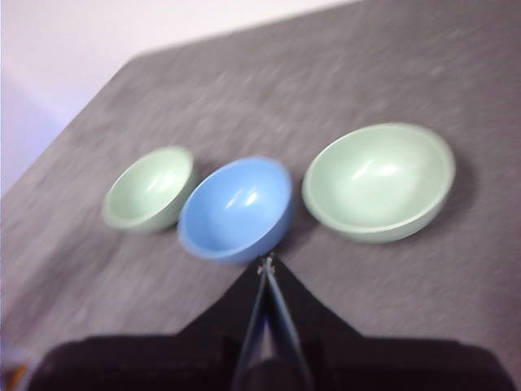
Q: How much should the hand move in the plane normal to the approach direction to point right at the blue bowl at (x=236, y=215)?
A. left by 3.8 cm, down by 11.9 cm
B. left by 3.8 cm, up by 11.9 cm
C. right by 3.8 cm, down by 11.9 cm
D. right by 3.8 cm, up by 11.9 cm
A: A. left by 3.8 cm, down by 11.9 cm
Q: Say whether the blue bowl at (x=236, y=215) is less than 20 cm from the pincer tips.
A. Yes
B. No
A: B. No
